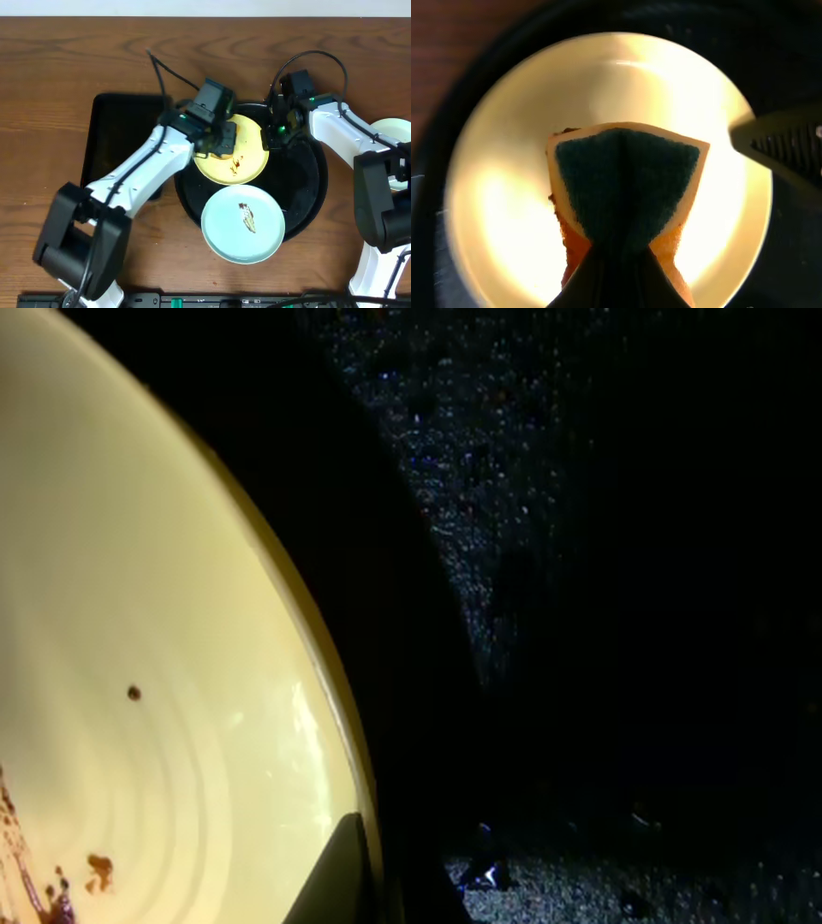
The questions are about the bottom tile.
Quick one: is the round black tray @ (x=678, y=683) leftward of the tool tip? No.
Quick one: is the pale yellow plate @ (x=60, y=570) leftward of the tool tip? Yes.
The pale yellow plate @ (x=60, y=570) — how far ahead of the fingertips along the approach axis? 1.2 inches.
